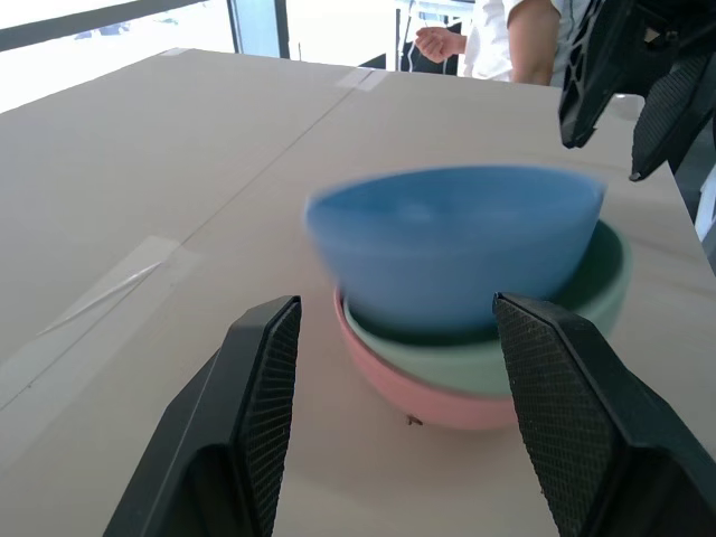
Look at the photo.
Measured from the camera, pixel 604,361 is 67 mm away.
The direct distance between pixel 165,320 and pixel 204,177 works out to 188 mm.
The distance between the camera and pixel 612,302 comes out to 181 mm.
Between pixel 165,320 and pixel 204,177, the one that comes first in depth is pixel 165,320.
From pixel 612,302 to pixel 130,246 it is 328 mm.
The camera sees pixel 637,162 at a depth of 193 mm.
